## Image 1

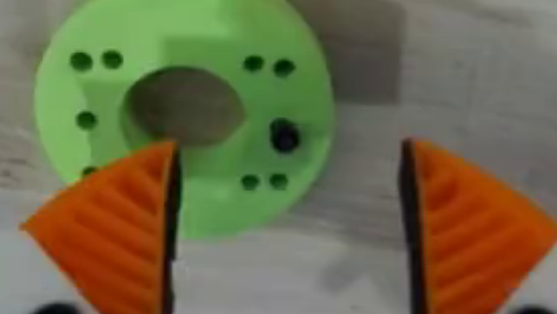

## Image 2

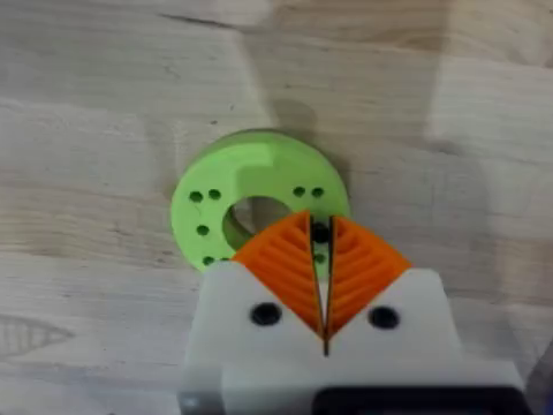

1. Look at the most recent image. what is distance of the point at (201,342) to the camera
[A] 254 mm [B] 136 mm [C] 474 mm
B
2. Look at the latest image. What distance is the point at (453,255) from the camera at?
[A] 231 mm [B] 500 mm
A
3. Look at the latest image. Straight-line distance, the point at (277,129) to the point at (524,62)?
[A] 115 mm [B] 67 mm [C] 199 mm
A
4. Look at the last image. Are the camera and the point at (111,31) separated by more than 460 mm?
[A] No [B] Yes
A
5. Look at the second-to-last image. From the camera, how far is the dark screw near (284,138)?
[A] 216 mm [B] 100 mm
A
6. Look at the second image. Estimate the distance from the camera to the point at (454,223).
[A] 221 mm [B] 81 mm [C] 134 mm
A
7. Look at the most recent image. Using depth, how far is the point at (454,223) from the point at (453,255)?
22 mm.
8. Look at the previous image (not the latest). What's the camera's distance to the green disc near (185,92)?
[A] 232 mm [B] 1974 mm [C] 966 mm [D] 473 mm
A
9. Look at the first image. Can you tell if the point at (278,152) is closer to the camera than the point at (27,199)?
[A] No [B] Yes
B
